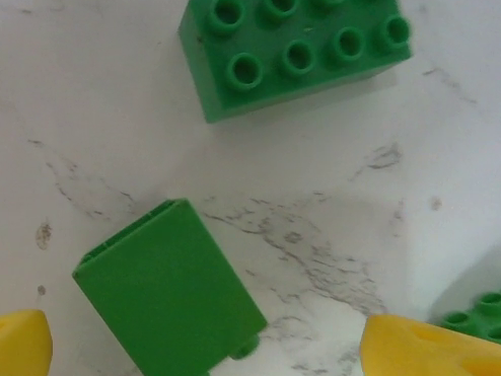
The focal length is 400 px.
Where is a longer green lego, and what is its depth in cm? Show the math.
Pixel: (296, 38)
Endpoints: (188, 64), (396, 3)
Apparent span = √((396 − 188)² + (64 − 3)²) = 217 px
True span ≈ 6.4 cm
Distance = focal length × true span ÷ apparent span = 400 × 6.4 ÷ 217 = 11.8 cm
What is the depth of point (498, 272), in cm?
15.1
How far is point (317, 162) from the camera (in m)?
0.134
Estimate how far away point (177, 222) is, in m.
0.093
